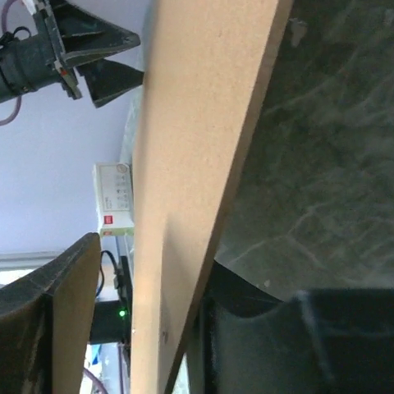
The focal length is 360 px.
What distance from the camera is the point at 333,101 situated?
0.161 metres

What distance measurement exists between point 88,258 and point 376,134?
4.52 inches

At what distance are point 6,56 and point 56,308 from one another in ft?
1.263

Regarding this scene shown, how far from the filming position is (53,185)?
2.250ft

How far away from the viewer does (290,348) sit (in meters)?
0.038

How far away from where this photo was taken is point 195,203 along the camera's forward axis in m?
0.108

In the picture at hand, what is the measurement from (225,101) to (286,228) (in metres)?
0.117

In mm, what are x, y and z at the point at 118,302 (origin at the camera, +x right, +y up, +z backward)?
(-121, -162, -537)

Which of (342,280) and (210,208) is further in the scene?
(342,280)

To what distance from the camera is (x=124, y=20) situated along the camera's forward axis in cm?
49.4

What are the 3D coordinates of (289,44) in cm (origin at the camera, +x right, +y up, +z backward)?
(4.6, 7.8, -18.7)

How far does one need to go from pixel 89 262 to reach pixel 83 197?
2.130ft

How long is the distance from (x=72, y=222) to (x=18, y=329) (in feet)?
2.541

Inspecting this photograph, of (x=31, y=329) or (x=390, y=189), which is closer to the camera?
(x=31, y=329)

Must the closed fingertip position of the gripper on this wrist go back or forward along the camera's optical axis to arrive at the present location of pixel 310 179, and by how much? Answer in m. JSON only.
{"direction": "forward", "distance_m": 0.027}

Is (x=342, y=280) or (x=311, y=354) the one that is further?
(x=342, y=280)

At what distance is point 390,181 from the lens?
13.6 centimetres

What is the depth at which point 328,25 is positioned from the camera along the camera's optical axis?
162 millimetres

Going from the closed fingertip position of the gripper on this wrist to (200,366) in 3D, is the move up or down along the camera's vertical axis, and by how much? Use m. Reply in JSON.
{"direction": "down", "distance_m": 0.019}

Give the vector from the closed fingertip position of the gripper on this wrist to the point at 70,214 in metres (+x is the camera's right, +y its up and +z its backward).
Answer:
(-0.259, -0.020, -0.617)

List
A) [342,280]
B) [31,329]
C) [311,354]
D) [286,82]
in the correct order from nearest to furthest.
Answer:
[311,354]
[31,329]
[342,280]
[286,82]

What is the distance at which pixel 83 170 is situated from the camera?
2.218ft

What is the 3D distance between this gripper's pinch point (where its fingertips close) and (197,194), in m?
0.050

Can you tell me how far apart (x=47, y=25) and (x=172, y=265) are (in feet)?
1.054

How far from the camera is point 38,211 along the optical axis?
731 millimetres

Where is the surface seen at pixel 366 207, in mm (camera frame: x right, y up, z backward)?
(65, -4, -146)

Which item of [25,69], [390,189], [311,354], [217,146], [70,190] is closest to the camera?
[311,354]
